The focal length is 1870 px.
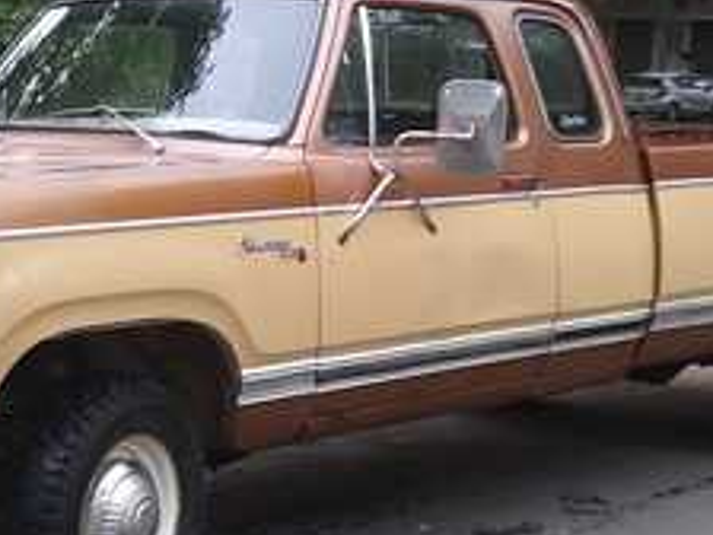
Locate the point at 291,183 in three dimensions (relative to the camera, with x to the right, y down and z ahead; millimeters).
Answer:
(-200, -258, 5722)

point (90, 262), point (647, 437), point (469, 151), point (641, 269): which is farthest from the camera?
point (647, 437)

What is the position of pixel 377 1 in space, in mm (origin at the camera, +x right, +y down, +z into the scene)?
(68, -899, 6357)

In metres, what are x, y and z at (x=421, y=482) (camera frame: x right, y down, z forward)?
(0.26, 0.87, 7.60)

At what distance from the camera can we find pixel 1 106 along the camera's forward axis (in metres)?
6.75

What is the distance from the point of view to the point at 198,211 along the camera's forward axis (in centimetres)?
541

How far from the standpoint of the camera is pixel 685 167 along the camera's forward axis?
288 inches

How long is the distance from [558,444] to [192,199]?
3505mm

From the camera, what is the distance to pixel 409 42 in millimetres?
6462

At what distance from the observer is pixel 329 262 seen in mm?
5831

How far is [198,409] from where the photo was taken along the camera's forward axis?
5.75 m

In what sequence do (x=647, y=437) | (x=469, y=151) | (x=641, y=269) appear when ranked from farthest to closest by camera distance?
(x=647, y=437)
(x=641, y=269)
(x=469, y=151)

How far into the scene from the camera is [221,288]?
18.0 ft

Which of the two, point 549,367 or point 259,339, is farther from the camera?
point 549,367

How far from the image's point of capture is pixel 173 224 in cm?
532

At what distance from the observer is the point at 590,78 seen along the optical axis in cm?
717

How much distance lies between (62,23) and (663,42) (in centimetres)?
5175

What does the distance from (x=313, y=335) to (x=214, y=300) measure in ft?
1.45

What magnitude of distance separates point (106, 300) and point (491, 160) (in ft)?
5.01

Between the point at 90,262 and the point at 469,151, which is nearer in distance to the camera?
the point at 90,262

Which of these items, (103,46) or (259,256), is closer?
(259,256)

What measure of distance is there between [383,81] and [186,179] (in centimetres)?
111

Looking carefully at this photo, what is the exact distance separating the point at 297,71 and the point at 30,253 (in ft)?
4.80
